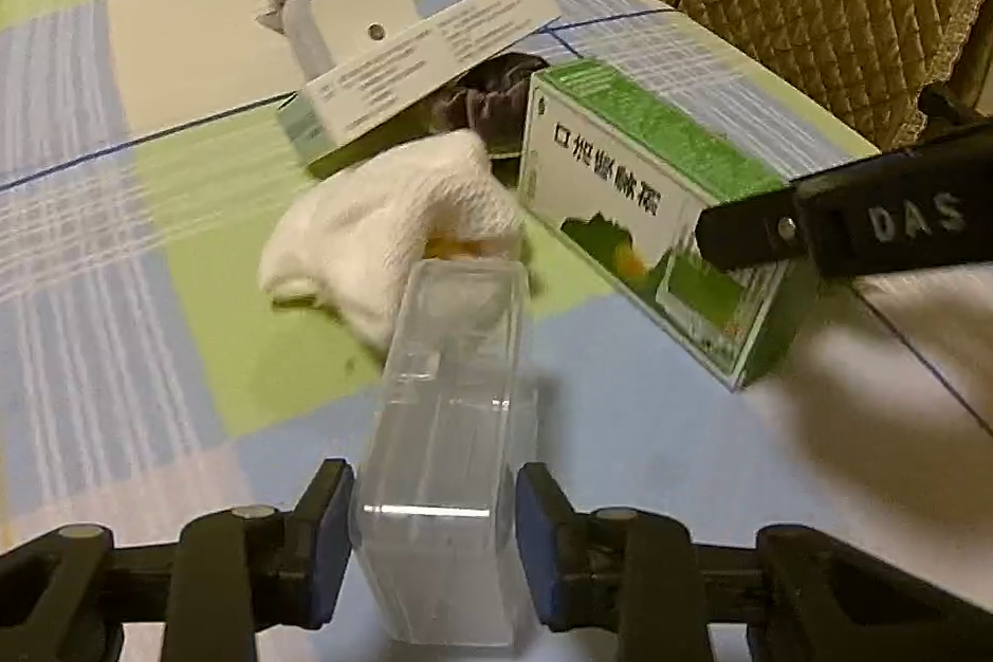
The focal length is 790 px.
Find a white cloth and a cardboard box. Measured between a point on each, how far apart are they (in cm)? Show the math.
White cloth: at (344, 249), depth ≈ 24.0 cm
Cardboard box: at (620, 171), depth ≈ 24.9 cm
Difference across the image ≈ 9.1 cm
Depth difference = 24.9 - 24.0 = 0.9 cm
Total distance = √(difference across the image² + depth difference²) = √(9.1² + 0.9²) = 9.1 cm
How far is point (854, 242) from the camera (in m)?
0.142
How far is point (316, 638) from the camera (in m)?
0.184
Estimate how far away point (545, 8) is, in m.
0.329
